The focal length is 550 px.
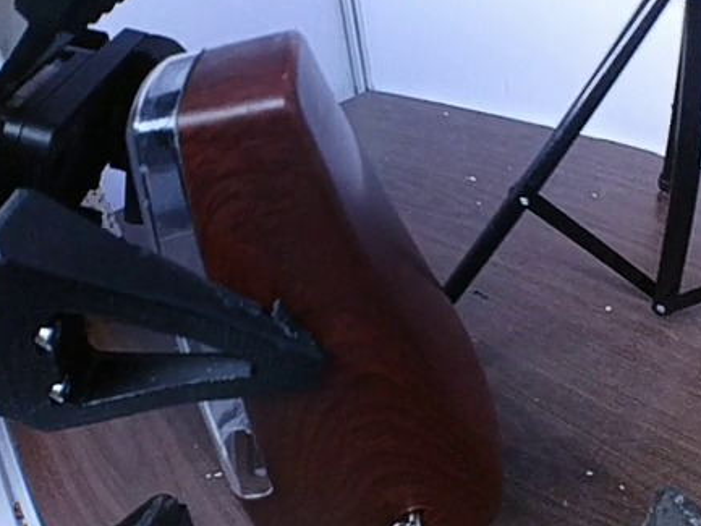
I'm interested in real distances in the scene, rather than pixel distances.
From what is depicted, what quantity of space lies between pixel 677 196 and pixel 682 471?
173 mm

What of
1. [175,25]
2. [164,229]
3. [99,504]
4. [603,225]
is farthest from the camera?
[175,25]

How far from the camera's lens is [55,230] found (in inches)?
3.79

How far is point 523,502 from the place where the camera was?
0.927ft

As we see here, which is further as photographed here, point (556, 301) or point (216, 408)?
point (556, 301)

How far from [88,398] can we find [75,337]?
16 mm

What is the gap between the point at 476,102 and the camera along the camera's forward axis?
797 mm

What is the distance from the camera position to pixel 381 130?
76.3 centimetres

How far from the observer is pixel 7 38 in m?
0.108

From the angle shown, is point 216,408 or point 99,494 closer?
point 216,408

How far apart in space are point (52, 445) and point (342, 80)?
77.5cm

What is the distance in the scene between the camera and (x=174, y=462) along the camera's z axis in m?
0.352

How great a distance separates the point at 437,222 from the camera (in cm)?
53.9

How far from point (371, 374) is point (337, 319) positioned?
0.021 metres

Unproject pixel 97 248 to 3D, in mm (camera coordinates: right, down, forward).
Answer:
(-50, -2, 101)

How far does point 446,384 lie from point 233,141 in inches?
3.62

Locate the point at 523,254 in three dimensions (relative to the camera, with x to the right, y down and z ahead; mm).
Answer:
(153, -7, 470)

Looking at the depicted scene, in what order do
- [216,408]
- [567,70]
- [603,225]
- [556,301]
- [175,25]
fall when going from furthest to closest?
1. [175,25]
2. [567,70]
3. [603,225]
4. [556,301]
5. [216,408]

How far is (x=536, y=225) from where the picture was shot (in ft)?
1.651

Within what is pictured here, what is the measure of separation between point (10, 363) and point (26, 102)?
6.2 cm

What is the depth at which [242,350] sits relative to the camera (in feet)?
0.389

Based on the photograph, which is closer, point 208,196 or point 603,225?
point 208,196

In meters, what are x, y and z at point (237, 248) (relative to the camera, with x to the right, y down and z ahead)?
(-0.025, -0.003, 0.118)
